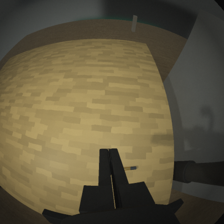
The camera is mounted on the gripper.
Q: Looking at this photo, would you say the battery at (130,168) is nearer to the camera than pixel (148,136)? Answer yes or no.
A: yes
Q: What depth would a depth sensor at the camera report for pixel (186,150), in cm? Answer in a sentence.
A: The image puts pixel (186,150) at a depth of 54 cm.
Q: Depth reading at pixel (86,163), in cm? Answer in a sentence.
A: As far as I can tell, pixel (86,163) is 26 cm from the camera.
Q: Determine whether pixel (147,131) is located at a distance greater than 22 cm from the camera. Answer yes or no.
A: yes
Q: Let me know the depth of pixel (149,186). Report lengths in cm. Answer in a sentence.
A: As far as I can tell, pixel (149,186) is 24 cm from the camera.
